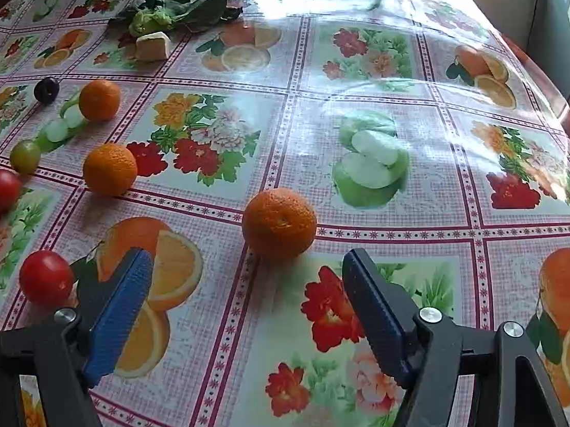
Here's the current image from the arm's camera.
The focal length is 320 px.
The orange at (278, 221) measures 3.6cm across.
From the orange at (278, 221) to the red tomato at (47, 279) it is 12.1cm.
